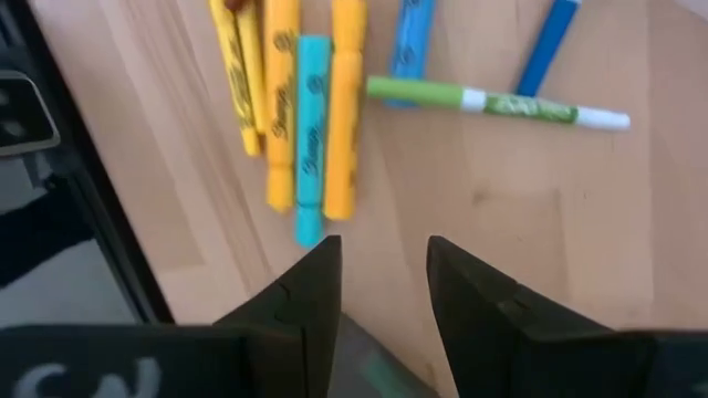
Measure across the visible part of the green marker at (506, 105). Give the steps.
True span ≈ 14.1 cm
Opposite edges: (367, 84), (629, 124)
Span in the image = √((629 − 367)² + (124 − 84)²) = 265 px
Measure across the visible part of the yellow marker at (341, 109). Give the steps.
True span ≈ 1.6 cm
Opposite edges: (330, 109), (359, 110)
Span in the image = √((359 − 330)² + (110 − 109)²) = 29 px
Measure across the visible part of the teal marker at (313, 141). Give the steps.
True span ≈ 1.6 cm
Opposite edges: (296, 141), (323, 141)
Span in the image = 323 − 296 = 27 px
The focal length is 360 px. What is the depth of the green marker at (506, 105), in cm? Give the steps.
Depth = focal length × true span / span in the image = 360 × 14.1 / 265 = 19.2 cm
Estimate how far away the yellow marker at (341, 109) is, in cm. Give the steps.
Depth = focal length × true span / span in the image = 360 × 1.6 / 29 = 19.9 cm
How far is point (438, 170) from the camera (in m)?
0.217
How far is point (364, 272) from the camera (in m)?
0.246
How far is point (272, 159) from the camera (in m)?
0.213
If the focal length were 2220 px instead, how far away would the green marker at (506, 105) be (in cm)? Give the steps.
Depth = focal length × true span / span in the image = 2220 × 14.1 / 265 = 118.1 cm
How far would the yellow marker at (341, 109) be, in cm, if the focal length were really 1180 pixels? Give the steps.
Depth = focal length × true span / span in the image = 1180 × 1.6 / 29 = 65.1 cm
